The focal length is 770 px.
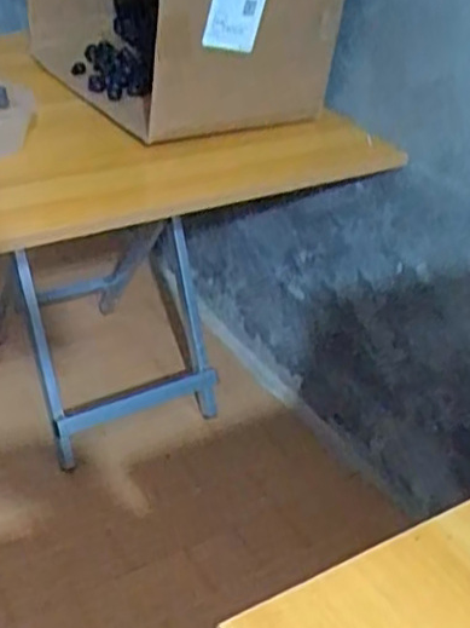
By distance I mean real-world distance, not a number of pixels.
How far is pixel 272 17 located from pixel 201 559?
28.77 inches

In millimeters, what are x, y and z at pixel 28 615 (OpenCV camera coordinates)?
(-276, 402, 996)

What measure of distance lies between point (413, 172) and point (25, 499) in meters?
0.719

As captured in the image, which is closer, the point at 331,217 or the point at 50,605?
the point at 50,605

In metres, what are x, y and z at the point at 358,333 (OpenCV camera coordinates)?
(0.198, 0.032, 1.255)

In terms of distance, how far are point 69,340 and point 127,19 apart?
23.39 inches

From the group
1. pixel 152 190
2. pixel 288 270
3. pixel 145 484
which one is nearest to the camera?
pixel 152 190

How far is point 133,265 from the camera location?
1.496 meters

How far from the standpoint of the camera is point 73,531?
3.566ft

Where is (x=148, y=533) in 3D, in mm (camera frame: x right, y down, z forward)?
(-127, 319, 1103)

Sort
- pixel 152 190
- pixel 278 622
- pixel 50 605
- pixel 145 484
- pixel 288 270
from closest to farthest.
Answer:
pixel 278 622 → pixel 152 190 → pixel 50 605 → pixel 145 484 → pixel 288 270

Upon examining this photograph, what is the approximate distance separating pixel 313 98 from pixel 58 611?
784mm

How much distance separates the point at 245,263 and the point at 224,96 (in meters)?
0.466

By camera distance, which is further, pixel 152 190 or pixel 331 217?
pixel 331 217

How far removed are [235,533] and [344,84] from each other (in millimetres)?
660

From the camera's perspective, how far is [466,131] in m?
0.964

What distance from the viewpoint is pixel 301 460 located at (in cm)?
123.8

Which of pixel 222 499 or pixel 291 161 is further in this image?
pixel 222 499

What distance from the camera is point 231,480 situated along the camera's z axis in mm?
1198

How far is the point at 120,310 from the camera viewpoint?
1503mm

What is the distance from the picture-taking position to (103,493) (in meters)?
1.140

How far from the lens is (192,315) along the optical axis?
52.16 inches

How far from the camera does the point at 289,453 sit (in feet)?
4.106
